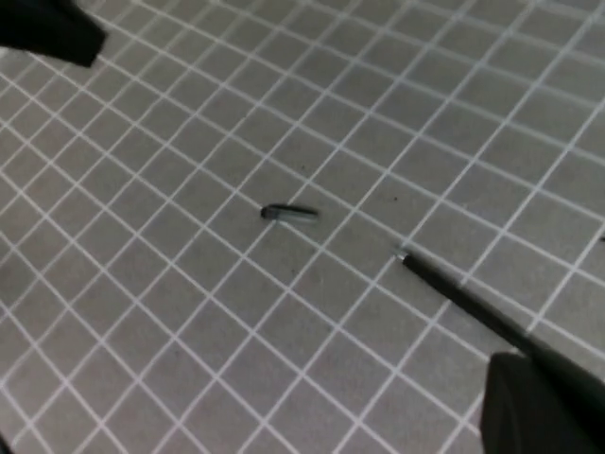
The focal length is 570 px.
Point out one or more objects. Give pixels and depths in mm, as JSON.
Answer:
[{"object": "cap", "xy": [288, 214], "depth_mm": 400}]

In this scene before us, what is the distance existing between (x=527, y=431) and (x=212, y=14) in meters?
0.504

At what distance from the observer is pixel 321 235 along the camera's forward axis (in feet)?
1.267

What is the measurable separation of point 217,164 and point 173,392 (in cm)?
17.2

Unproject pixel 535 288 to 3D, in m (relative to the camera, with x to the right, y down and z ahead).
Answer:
(0.138, 0.028, 0.339)

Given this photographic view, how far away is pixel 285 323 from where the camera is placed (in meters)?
0.362

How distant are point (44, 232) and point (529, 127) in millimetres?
361

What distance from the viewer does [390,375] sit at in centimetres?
33.3

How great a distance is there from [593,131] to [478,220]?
9.8 centimetres

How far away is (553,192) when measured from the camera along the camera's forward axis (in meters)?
0.366

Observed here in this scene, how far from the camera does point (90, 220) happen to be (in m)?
0.436

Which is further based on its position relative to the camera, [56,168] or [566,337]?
[56,168]

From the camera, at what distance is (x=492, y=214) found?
1.207ft

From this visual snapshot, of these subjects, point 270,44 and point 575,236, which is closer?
point 575,236

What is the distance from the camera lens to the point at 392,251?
370 millimetres

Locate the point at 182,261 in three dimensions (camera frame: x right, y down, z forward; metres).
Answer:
(-0.082, 0.015, 0.400)

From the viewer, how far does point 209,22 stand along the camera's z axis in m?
0.516
